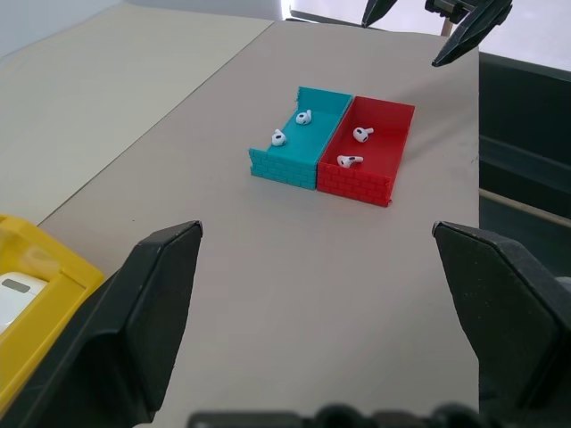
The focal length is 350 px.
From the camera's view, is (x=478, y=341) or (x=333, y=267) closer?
(x=478, y=341)

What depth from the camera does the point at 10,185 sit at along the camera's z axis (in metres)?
0.34

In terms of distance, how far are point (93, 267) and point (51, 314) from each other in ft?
0.13

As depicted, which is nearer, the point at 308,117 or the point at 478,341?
the point at 478,341

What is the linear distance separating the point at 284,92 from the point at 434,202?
0.806 feet

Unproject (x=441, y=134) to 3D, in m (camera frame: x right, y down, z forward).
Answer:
(0.168, -0.088, 0.376)

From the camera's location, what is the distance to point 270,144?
37.7 cm

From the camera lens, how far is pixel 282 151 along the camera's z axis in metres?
0.36

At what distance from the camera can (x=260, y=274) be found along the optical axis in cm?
26.4

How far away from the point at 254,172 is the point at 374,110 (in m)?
0.15

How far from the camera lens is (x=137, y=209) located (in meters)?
0.32

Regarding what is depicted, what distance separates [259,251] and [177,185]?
0.12m

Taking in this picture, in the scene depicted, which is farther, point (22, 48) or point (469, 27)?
point (22, 48)

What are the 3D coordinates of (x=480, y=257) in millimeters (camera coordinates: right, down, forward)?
(45, 10, 80)

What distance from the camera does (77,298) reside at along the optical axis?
0.23 m

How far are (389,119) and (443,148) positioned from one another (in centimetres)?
6.6

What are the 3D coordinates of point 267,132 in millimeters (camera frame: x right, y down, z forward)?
(-20, -92, 391)

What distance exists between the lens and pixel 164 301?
0.07 meters

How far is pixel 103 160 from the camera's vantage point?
1.200 feet

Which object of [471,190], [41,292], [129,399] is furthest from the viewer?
[471,190]

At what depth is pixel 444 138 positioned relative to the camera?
0.37m

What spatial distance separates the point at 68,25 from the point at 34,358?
69.1 cm

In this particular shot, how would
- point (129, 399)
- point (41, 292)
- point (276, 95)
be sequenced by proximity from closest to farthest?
1. point (129, 399)
2. point (41, 292)
3. point (276, 95)
